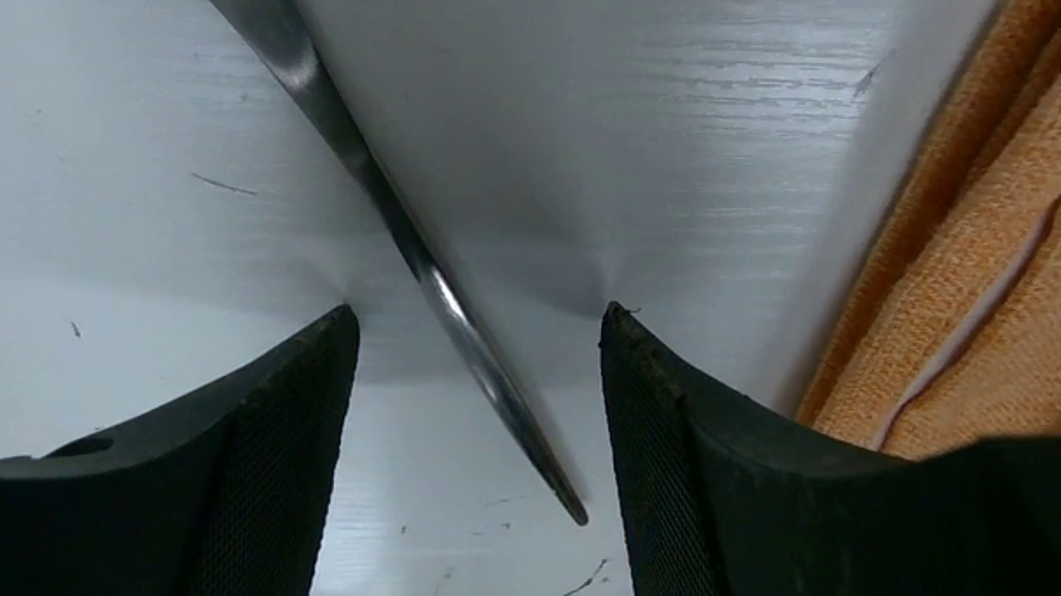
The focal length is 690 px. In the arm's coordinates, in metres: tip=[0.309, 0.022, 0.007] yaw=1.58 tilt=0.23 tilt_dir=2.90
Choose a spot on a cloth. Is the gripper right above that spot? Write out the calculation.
Cloth: pixel (943, 355)
Going straight down, the gripper lands at: (473, 312)
Offset right in the image ≈ 0.096 m
Offset up in the image ≈ -0.001 m
Image right, in the arm's axes = (cos(yaw), sin(yaw)) = (cos(1.58), sin(1.58)) = (-0.009, 1.000)
Image up, in the arm's axes = (-sin(yaw), cos(yaw)) = (-1.000, -0.009)
Move = offset right × image right + offset up × image up = 0.096 × (-0.009, 1.000) + (-0.001) × (-1.000, -0.009) = (0.000, 0.096) m
New position = tip + move = (0.309, 0.022) + (0.000, 0.096) = (0.309, 0.118) m
Length of the move = √(0.000² + 0.096²) = 0.096 m
Lined up (within 0.02 m)? 0.096 ≥ 0.02, so no
